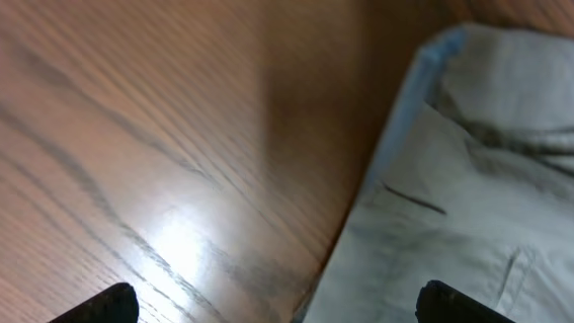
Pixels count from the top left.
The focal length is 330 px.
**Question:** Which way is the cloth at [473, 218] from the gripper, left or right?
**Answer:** right

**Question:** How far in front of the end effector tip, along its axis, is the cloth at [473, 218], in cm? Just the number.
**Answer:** 10.6

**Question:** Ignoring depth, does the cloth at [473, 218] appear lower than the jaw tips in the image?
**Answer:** no

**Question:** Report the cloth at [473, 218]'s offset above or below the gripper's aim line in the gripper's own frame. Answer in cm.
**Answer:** down 3.9

